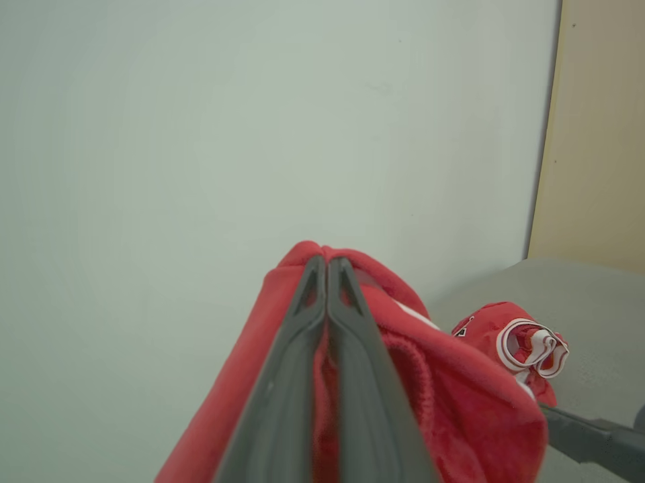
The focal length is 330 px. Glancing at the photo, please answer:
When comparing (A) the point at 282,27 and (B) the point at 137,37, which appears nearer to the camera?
(B) the point at 137,37

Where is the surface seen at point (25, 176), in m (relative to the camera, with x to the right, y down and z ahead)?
(-0.358, -0.079, 0.385)

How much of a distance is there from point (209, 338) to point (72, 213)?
287mm

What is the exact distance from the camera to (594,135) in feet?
3.58

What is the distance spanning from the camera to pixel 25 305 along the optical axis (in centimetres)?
40.3

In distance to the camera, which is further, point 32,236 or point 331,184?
point 331,184

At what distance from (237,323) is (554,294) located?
30.83 inches

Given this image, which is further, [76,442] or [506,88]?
[506,88]

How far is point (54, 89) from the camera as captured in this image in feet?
1.27

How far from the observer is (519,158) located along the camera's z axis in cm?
117.1

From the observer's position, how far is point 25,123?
0.38 m

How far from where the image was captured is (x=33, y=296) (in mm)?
408

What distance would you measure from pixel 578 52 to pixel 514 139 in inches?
15.02

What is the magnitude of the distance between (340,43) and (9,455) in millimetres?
850

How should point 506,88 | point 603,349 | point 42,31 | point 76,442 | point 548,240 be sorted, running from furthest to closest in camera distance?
point 548,240, point 506,88, point 603,349, point 76,442, point 42,31

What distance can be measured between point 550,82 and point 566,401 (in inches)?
49.74

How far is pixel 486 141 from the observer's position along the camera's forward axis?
101.9cm

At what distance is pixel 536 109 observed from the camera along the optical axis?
119.1cm

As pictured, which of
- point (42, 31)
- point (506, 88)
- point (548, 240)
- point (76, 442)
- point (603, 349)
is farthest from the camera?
point (548, 240)

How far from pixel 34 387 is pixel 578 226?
155.1 centimetres

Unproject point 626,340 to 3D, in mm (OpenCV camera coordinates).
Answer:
(588, 191, 591)

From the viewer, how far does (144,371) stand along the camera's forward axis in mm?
510

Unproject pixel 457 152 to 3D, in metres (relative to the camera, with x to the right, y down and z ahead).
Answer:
(0.388, -0.253, 0.930)
